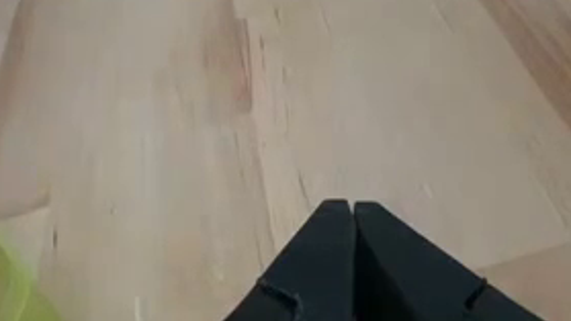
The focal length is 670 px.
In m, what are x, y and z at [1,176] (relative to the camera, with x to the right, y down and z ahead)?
(-0.128, 0.007, 0.302)

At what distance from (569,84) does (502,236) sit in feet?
0.244

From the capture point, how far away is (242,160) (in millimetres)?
267

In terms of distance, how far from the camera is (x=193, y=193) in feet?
0.859

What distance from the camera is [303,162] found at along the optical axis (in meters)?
0.257

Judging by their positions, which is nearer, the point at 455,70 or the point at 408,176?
the point at 408,176

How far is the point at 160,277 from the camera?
23.8 cm

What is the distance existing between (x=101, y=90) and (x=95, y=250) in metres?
0.102

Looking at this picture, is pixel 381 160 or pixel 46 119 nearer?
pixel 381 160

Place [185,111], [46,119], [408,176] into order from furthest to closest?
[46,119] > [185,111] > [408,176]

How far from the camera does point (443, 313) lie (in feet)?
0.227

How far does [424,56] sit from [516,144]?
63mm

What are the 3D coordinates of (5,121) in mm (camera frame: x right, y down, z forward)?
(-140, -20, 333)

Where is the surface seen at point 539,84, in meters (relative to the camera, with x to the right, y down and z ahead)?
(0.097, -0.029, 0.252)

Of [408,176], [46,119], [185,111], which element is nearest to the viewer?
[408,176]

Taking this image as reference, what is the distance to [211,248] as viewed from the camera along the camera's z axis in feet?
0.790

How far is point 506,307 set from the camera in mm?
71

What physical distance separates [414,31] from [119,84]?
0.474 feet

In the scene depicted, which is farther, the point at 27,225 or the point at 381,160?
the point at 27,225

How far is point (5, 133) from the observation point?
0.324 metres

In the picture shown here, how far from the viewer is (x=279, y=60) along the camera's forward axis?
30.5 cm

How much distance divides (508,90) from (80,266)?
0.176 metres

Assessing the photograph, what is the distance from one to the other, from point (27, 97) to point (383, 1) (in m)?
0.187
